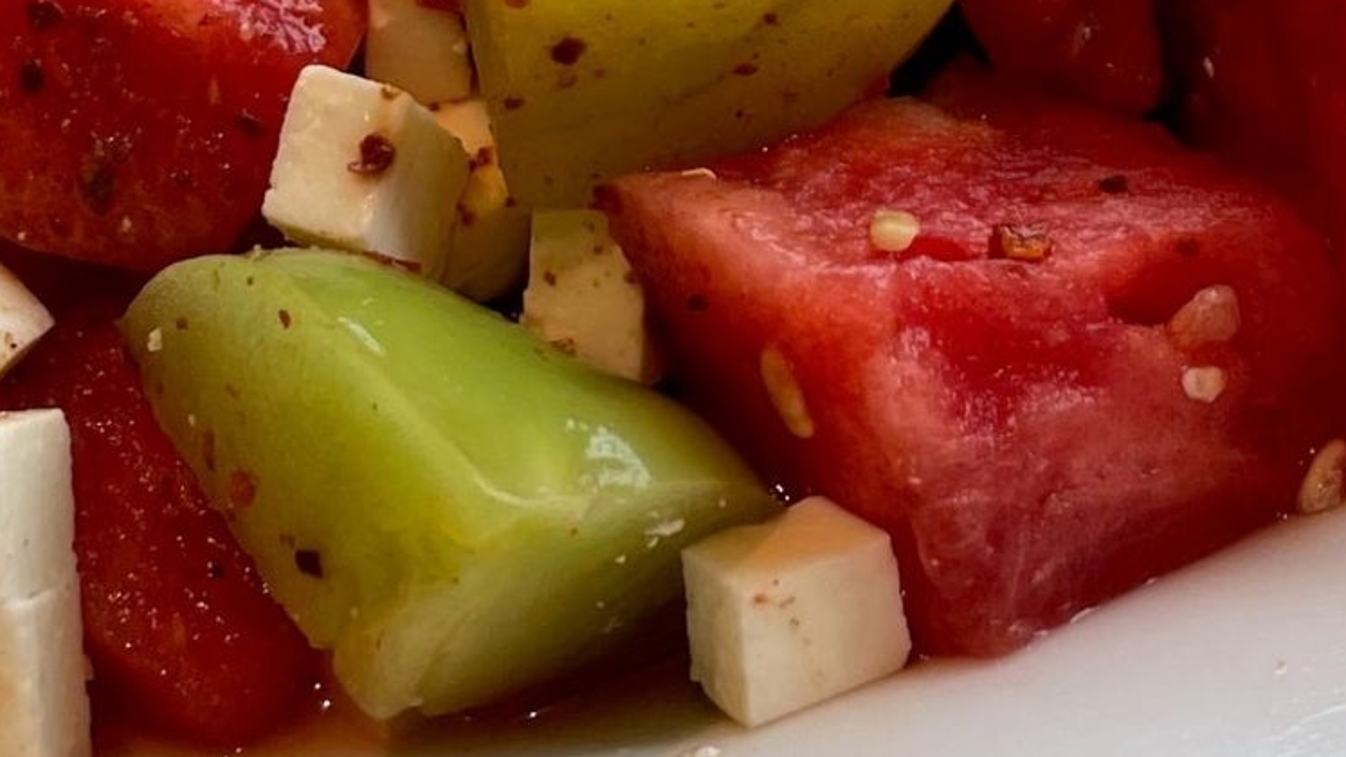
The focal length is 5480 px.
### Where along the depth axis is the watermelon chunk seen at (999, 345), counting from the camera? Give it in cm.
The watermelon chunk seen at (999, 345) sits about 31.3 centimeters away.

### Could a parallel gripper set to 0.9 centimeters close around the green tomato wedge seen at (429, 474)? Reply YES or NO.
NO

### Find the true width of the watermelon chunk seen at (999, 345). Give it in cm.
About 3.2 centimeters, judging by the image.

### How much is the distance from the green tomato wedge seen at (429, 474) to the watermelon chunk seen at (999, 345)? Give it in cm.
I'd say 3.3 centimeters.

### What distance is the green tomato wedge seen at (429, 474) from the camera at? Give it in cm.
Approximately 30.6 centimeters.

